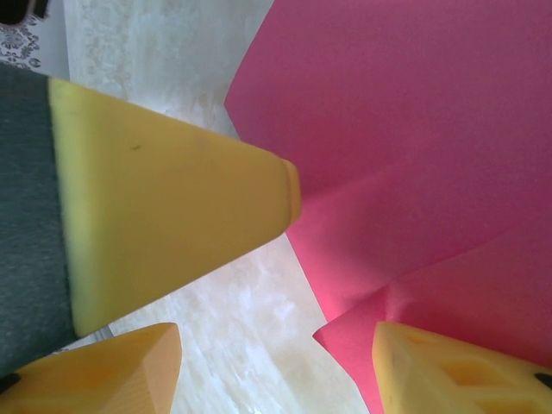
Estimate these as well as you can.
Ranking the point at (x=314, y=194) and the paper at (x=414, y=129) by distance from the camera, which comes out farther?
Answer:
point at (x=314, y=194)
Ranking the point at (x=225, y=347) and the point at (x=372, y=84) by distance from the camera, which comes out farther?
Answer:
point at (x=225, y=347)
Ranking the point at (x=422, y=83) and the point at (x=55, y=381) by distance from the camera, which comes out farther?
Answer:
point at (x=422, y=83)
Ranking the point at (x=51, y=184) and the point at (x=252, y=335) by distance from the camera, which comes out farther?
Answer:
point at (x=252, y=335)
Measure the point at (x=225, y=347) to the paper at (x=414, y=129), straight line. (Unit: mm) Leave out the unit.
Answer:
150
